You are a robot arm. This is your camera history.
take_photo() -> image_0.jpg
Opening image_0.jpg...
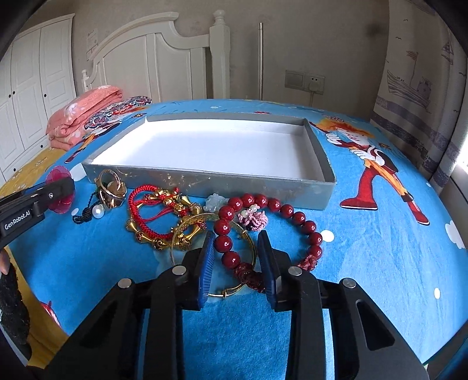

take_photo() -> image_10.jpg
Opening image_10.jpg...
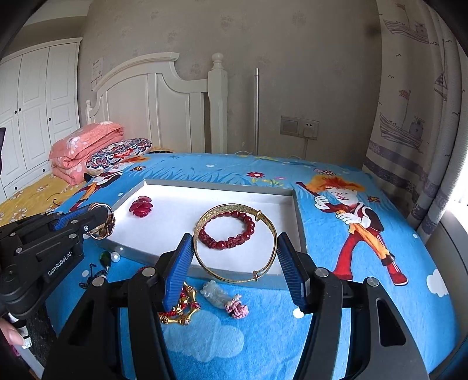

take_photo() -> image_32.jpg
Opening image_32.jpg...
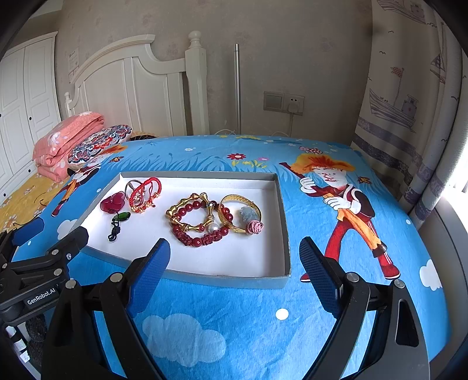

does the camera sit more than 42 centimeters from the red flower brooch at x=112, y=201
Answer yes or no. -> No
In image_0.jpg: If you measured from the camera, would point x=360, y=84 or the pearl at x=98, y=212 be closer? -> pearl at x=98, y=212
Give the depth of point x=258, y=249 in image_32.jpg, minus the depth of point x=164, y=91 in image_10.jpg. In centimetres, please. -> -64.5
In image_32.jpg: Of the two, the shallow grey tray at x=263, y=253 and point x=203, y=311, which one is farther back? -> shallow grey tray at x=263, y=253
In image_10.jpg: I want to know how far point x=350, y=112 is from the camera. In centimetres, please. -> 61.9
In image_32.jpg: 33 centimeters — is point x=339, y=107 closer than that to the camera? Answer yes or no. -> No
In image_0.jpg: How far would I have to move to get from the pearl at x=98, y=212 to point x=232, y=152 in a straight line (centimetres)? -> 17.3
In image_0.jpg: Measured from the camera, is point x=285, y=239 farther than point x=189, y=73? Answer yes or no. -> No
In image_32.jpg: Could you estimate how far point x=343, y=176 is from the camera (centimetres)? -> 33.1
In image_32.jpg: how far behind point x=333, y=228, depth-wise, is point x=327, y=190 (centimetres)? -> 6.8
